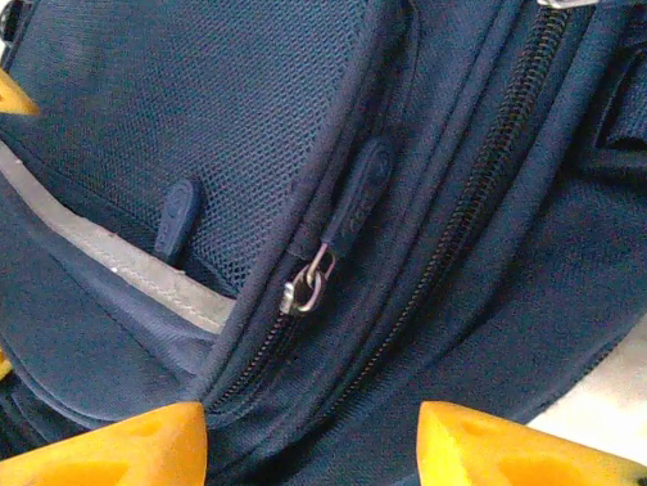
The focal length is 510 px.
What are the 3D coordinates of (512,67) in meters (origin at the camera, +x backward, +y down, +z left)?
(-0.114, -0.039, -0.042)

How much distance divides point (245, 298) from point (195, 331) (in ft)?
0.063

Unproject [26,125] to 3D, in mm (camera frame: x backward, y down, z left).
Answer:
(-222, -53, 134)

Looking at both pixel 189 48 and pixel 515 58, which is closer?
pixel 515 58

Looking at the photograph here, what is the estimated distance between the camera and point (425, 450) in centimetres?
9.0

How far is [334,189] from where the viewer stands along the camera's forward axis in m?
0.114

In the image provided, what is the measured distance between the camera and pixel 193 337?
0.122 m

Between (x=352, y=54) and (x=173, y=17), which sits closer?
(x=352, y=54)

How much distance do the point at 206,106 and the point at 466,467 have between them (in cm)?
11.9

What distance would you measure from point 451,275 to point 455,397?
28mm

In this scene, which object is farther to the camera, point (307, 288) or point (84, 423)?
point (84, 423)

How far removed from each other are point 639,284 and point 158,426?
10.4cm

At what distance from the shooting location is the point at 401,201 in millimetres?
118

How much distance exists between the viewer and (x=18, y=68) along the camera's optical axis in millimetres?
242

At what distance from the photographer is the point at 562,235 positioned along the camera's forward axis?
119mm

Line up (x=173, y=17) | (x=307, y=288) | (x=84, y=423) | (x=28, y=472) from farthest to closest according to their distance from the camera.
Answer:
1. (x=173, y=17)
2. (x=84, y=423)
3. (x=307, y=288)
4. (x=28, y=472)

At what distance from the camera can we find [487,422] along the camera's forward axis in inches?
3.22

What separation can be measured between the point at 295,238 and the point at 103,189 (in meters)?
0.093

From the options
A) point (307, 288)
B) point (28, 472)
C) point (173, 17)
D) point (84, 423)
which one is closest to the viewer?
point (28, 472)

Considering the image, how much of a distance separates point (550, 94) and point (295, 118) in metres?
0.059

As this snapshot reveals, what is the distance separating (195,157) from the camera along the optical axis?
5.71 inches

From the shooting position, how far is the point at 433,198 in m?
0.116

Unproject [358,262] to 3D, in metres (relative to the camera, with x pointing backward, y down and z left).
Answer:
(-0.119, 0.005, -0.008)
